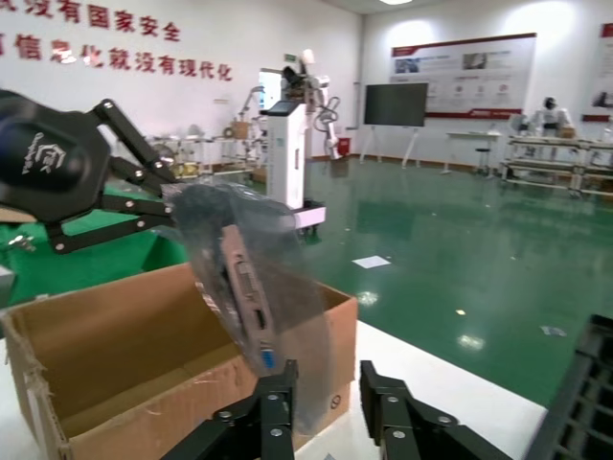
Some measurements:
**Question:** whether pixel <104, 409> is farther from the viewer than pixel <354, 147>
True or false?
**Answer:** false

**Question:** I'm wondering how far pixel <92, 241> is from pixel <354, 147>.
**Answer:** 23.8 feet

**Question:** If I'm looking through this camera, how far away is pixel <92, 241>?
**Answer:** 0.8 feet

**Question:** which of pixel <523, 18> and pixel <442, 302> does the camera see from farther away
**Answer:** pixel <523, 18>

**Question:** Depth to pixel <581, 250>, please.
**Answer:** 10.2 feet

**Question:** Estimate the distance that separates pixel <523, 18> and pixel <581, 250>.
**Answer:** 13.0 feet

**Question:** Give the depth of pixel <103, 323> relative to the camera.
**Answer:** 1.6 feet

**Question:** Judging from the image, how far is pixel <104, 409> from pixel <103, 323>?
**Answer:** 0.4 feet

